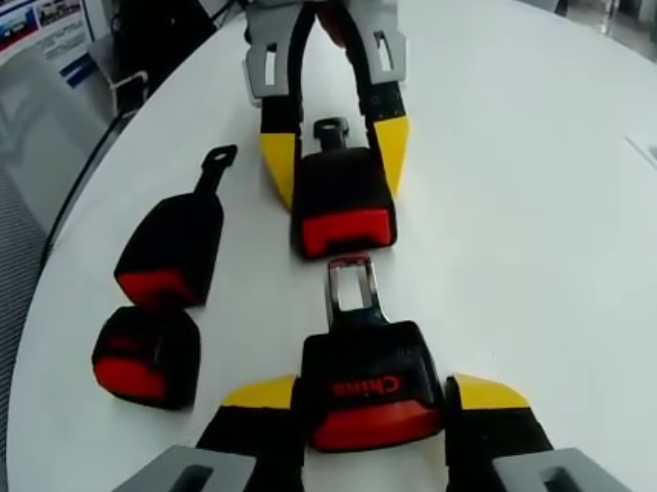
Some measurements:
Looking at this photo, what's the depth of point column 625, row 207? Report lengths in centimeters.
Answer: 16.1 cm
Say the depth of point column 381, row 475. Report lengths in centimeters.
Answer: 10.2 cm
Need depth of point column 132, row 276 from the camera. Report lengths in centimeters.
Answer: 14.7 cm
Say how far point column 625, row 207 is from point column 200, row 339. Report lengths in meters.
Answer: 0.291 m
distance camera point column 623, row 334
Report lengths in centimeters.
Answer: 11.1 cm
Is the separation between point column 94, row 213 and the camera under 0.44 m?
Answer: Yes
